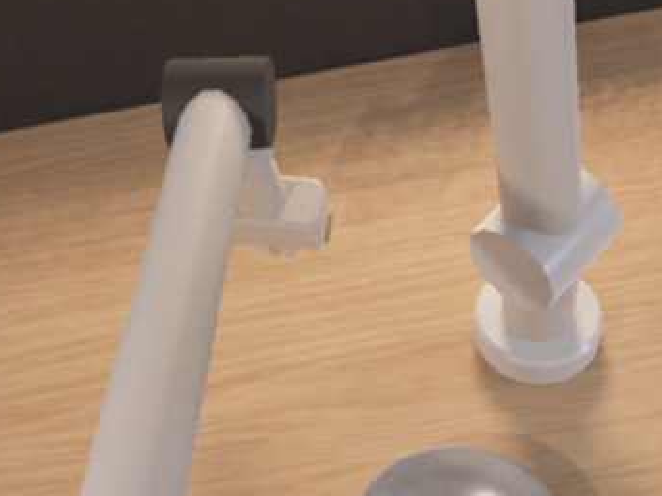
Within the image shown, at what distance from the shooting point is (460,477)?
0.999 meters

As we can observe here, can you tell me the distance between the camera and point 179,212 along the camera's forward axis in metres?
0.697

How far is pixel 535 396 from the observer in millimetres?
1062

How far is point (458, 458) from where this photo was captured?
0.995 m

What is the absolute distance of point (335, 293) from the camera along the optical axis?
1.146 m

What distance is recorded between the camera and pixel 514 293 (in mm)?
985

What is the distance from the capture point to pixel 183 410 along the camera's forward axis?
0.594 meters

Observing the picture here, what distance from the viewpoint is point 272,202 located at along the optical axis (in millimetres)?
930

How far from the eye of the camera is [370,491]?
0.976 metres
